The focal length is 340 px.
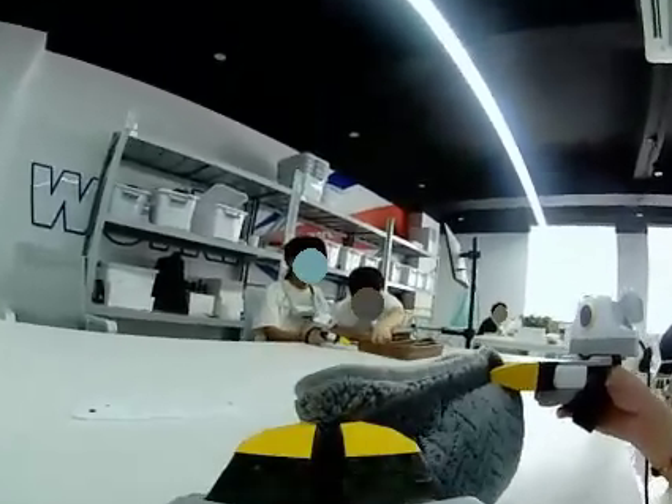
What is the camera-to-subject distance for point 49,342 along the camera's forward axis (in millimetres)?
550

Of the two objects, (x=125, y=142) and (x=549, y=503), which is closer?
(x=549, y=503)

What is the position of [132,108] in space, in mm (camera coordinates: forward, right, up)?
(2282, -1724, 1274)

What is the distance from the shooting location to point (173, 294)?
2332 millimetres

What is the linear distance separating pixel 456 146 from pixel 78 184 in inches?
149.19

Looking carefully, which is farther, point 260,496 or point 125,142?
point 125,142

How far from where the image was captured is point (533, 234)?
516.5cm

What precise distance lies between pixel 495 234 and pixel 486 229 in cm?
28.4

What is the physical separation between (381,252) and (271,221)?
164.2 cm

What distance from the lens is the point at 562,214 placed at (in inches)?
178.40

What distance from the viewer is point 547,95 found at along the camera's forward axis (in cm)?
238.1

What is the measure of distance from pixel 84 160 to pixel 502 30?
3328mm

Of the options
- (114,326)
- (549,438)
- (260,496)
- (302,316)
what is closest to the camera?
(260,496)

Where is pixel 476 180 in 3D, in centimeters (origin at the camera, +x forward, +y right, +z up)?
(435.9, 199.3, 102.4)

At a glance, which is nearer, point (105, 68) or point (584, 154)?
point (105, 68)

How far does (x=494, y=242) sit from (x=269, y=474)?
20.597 ft

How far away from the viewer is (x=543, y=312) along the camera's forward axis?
187.82 inches

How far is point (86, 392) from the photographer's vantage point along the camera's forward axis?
36.8 centimetres

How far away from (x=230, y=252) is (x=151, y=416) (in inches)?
107.10

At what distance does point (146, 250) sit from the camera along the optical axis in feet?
8.096

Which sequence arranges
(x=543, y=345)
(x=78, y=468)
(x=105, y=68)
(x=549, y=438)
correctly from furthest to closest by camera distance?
1. (x=543, y=345)
2. (x=105, y=68)
3. (x=549, y=438)
4. (x=78, y=468)

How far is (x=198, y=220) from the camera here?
2323 mm

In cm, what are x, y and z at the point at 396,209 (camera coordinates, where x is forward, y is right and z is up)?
(535.8, 98.0, 70.0)
